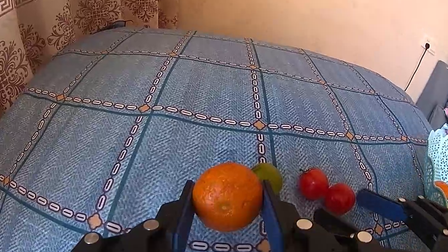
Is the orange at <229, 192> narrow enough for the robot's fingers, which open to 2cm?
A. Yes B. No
B.
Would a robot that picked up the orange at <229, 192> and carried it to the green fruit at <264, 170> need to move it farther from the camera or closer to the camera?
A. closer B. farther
B.
